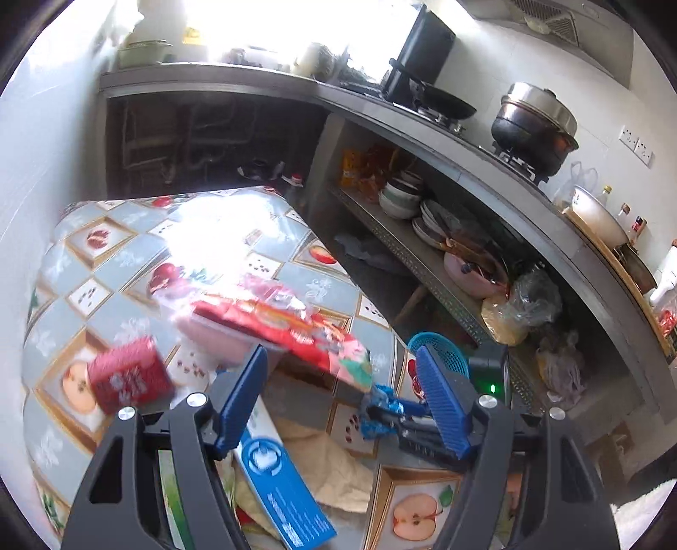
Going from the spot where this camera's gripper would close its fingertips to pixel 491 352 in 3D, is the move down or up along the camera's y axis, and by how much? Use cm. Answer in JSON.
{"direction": "down", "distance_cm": 2.4}

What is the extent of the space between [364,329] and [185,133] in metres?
1.325

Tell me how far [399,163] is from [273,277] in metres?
1.076

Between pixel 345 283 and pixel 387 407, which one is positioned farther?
pixel 345 283

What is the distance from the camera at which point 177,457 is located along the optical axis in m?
0.046

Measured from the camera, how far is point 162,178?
3.747 ft

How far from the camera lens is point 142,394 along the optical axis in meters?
0.176

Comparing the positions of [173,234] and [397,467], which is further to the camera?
[173,234]

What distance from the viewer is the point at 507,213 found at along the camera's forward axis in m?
0.538

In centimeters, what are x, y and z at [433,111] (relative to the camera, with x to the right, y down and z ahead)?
(36.6, -66.4, 78.8)

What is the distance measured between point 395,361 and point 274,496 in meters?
0.255

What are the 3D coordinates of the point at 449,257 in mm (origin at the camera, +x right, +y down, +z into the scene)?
(372, -90, 814)

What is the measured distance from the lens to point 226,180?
125.3 cm

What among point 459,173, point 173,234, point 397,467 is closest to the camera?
point 397,467

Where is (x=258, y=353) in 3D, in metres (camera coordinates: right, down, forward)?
(-0.035, 0.030, 0.107)

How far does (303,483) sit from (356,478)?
6.5cm

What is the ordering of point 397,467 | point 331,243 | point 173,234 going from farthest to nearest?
1. point 331,243
2. point 173,234
3. point 397,467

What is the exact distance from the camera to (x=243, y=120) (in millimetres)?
1100

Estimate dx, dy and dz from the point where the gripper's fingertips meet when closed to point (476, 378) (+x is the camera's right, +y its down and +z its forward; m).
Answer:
(0.112, 0.041, 0.049)

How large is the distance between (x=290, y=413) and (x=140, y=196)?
60.58 inches

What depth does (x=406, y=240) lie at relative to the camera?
0.915 meters

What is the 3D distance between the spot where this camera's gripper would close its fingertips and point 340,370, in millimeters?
125

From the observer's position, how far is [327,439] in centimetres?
24.3

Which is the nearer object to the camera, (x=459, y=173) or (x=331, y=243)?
(x=459, y=173)

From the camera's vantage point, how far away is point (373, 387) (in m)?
0.292

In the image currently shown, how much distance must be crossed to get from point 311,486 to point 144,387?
19.1 cm

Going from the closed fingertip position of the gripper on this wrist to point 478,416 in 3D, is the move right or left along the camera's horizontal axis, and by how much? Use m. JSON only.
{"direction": "right", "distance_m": 0.046}
